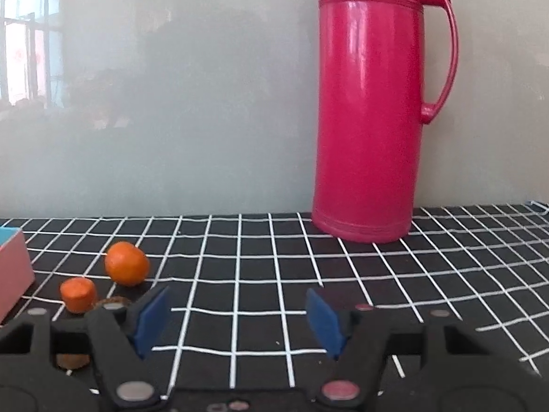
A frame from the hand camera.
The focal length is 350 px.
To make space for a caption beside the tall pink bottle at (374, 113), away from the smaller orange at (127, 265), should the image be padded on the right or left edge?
Right.

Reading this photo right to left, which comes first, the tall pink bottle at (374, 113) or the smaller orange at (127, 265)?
The tall pink bottle.

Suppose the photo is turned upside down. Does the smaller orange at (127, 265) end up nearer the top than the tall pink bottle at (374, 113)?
Yes.

